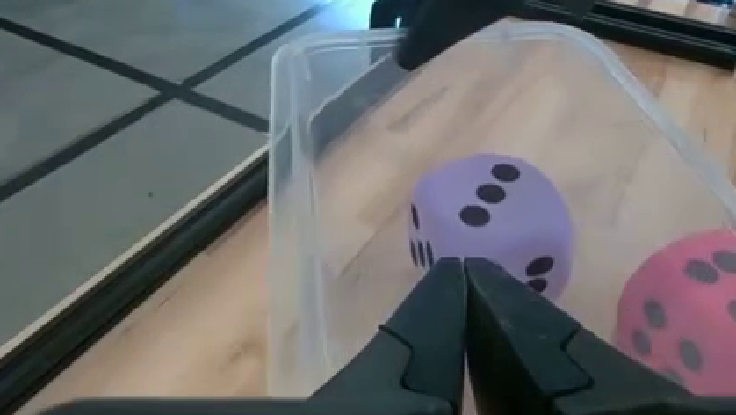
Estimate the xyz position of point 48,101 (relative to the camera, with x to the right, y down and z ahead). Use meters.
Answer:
(-1.199, -0.403, 2.224)

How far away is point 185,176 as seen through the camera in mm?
1858

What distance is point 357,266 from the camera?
0.401 m

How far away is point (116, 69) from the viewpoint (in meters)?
2.414

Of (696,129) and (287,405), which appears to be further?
(696,129)

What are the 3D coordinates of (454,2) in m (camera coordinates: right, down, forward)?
(0.046, -0.110, 0.297)

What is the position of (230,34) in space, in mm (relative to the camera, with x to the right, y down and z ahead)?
(-628, -802, 2656)

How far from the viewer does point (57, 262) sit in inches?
62.47

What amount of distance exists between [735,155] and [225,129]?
5.885 ft

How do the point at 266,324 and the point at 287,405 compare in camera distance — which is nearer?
the point at 287,405

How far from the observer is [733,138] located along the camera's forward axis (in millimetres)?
504

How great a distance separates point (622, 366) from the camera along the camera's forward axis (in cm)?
6.3

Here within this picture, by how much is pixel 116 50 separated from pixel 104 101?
44.0 centimetres

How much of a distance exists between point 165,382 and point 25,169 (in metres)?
1.856

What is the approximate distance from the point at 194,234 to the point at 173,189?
148.3 cm

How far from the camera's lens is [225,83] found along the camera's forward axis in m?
2.300

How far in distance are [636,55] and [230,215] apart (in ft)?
1.608

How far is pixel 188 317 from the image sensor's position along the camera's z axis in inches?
14.67

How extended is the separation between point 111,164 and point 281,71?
179.6 centimetres

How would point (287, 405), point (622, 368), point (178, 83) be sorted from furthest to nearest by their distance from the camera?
point (178, 83)
point (622, 368)
point (287, 405)

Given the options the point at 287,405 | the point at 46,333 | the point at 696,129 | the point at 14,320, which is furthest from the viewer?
the point at 14,320

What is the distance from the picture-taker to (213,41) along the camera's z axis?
2593 mm

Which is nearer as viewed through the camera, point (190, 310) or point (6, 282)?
point (190, 310)
